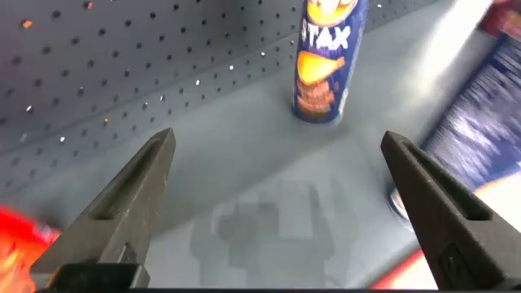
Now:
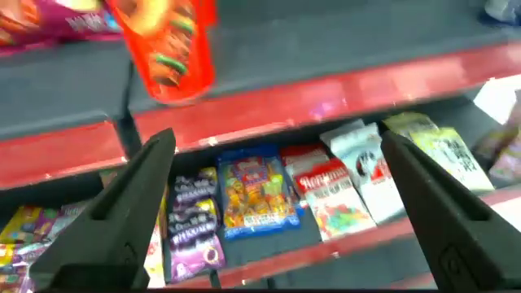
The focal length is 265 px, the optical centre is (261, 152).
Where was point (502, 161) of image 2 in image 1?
hidden
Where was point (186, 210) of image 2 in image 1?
out of view
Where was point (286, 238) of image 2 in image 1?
out of view
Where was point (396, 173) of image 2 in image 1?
on the gripper
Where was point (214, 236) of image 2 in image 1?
out of view
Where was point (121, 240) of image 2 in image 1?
on the gripper
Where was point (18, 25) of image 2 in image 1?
out of view
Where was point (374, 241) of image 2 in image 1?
out of view
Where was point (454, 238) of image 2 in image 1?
on the gripper
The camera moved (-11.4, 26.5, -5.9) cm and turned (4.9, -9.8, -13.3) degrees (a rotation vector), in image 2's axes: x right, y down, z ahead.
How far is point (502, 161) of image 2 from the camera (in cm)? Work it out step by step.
In image 1: hidden, so can't triangulate
Depth by eye: about 62.4 cm
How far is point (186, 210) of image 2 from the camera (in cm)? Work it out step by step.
In image 1: out of view, so can't triangulate
Depth by eye: about 61.8 cm
